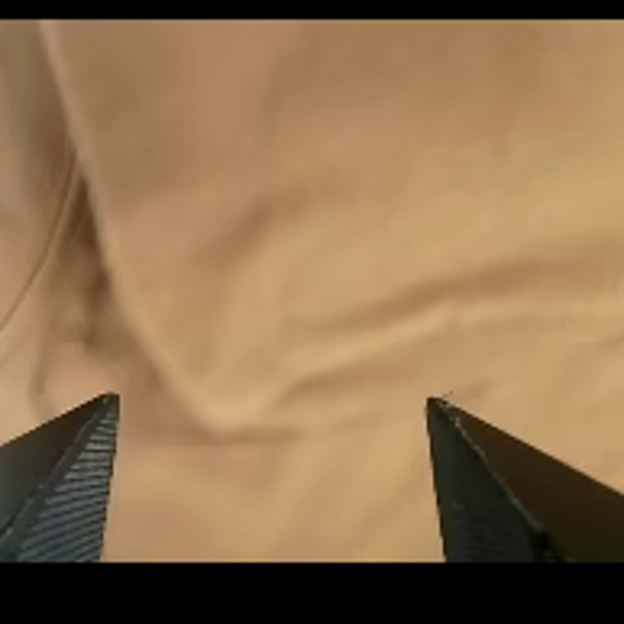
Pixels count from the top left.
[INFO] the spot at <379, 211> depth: 22.7 centimeters
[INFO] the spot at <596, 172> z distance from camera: 24.3 centimeters
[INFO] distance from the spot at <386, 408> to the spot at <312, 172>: 8.9 centimeters
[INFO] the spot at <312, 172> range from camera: 21.4 centimeters
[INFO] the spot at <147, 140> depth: 19.5 centimeters
